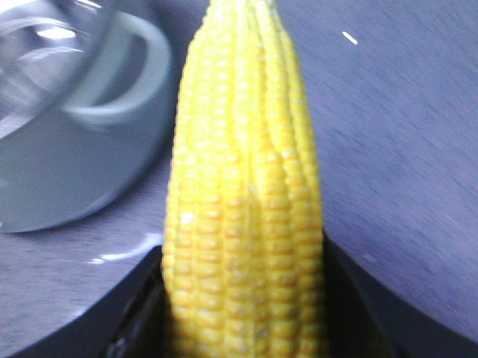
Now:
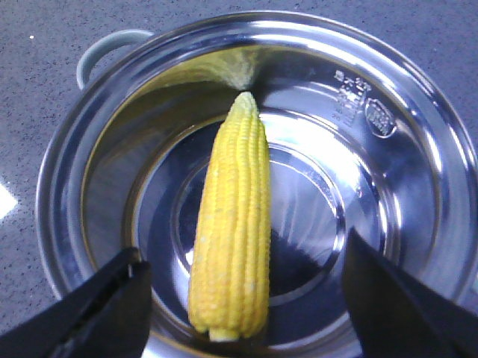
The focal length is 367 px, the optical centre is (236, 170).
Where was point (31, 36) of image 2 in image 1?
out of view
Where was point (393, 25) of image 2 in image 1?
out of view
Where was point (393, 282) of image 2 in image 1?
on the gripper
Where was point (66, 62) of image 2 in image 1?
out of view
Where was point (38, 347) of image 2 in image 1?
on the gripper
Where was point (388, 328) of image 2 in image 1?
on the gripper
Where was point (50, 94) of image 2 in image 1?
out of view
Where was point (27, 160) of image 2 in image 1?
out of view
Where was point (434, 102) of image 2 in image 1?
out of view
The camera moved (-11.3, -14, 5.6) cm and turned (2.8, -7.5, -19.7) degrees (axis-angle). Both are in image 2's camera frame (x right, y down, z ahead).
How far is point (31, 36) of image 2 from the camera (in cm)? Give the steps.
Same point in image 1: out of view, so can't triangulate
Depth ≈ 44.3 cm
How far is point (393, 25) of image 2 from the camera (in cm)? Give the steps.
Same point in image 1: out of view, so can't triangulate
Depth ≈ 42.3 cm
